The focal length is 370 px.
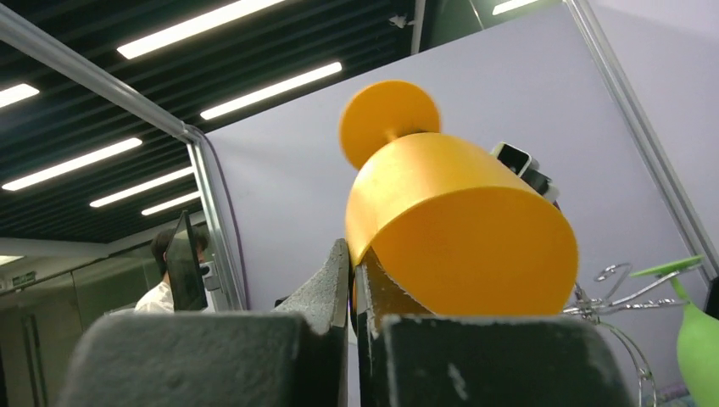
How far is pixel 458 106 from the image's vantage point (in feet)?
2.959

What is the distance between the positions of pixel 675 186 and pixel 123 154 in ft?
11.832

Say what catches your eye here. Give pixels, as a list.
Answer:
- bowl (458, 220)

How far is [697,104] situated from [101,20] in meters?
2.411

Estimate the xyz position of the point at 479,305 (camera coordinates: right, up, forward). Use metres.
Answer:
(0.052, -0.043, 0.156)

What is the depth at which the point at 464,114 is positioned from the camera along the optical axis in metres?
0.897

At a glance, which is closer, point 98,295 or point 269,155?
point 269,155

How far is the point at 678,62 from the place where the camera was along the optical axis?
72.8 cm

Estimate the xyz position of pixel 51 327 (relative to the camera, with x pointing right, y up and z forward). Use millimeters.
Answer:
(-3533, -1419, 4189)

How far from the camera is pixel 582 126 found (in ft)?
2.826

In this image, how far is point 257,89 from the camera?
9.455 ft

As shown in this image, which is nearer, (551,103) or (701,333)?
(701,333)

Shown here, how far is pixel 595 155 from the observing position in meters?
0.849

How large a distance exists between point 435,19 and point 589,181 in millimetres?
2129

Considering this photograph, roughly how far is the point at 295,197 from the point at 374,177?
0.783 meters

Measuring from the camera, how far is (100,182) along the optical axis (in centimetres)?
341.5

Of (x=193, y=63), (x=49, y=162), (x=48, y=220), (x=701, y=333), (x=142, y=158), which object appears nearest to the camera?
(x=701, y=333)

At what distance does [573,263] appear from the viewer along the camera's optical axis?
0.434 feet
